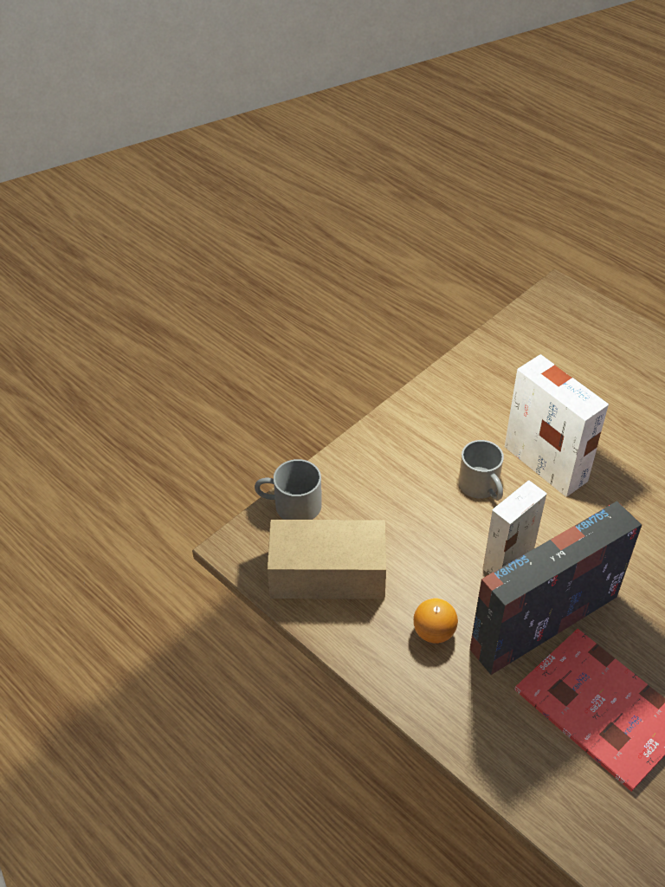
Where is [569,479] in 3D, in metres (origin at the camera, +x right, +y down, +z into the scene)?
(0.429, 0.065, 1.903)

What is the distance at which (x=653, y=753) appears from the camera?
1597 mm

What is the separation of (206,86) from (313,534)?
266.8 centimetres

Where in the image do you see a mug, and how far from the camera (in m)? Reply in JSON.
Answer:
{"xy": [481, 461], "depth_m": 1.971}

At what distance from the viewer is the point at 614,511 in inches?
65.25

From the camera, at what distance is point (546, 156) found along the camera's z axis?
12.733 feet

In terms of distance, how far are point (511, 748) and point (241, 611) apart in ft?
3.621

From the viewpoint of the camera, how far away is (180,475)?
2.887m

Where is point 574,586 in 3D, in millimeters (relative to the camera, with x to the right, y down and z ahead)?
(380, 225, 1651)

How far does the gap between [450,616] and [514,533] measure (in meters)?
0.173

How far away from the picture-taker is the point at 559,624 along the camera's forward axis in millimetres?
1725

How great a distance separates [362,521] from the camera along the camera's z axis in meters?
1.798

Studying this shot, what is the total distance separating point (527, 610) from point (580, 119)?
293.3 centimetres

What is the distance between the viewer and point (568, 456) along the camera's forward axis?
6.135 ft

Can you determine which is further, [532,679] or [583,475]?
[583,475]

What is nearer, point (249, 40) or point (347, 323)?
point (347, 323)

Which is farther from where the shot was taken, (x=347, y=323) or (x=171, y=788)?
(x=347, y=323)

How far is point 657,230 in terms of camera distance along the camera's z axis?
3580mm
